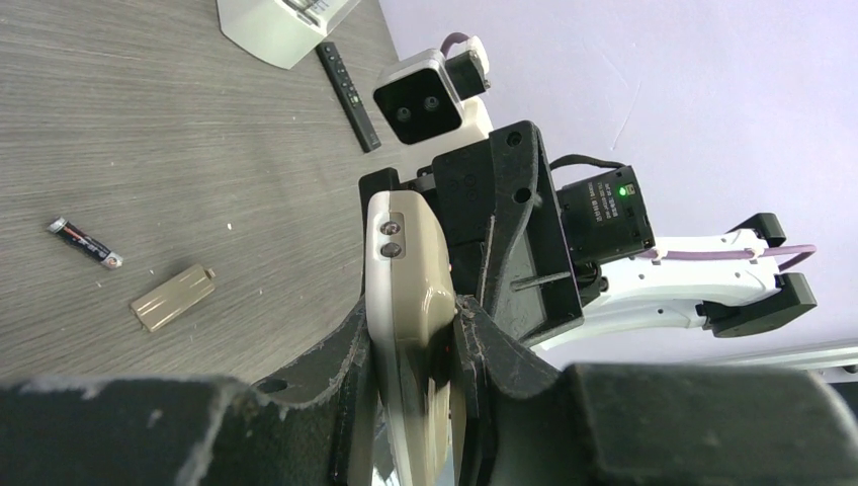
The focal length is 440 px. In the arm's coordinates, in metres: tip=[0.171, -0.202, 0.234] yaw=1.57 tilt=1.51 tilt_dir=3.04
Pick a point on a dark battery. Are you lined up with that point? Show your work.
Dark battery: at (61, 227)
Spot straight below the gripper: (73, 388)
Gap right in the picture ≈ -0.044 m
Gap up in the picture ≈ 0.082 m
Picture right, in the arm's axes = (cos(yaw), sin(yaw)) = (cos(1.57), sin(1.57)) = (0.001, 1.000)
Picture up, in the arm's axes = (-sin(yaw), cos(yaw)) = (-1.000, 0.001)
Move = gap right × picture right + gap up × picture up = -0.044 × (0.001, 1.000) + 0.082 × (-1.000, 0.001) = (-0.082, -0.044) m
Goal = tip + move = (0.171, -0.202) + (-0.082, -0.044) = (0.089, -0.246) m
Length of the move = √((-0.082)² + (-0.044)²) = 0.093 m
Lined up (within 0.02 m)? 0.093 ≥ 0.02, so no
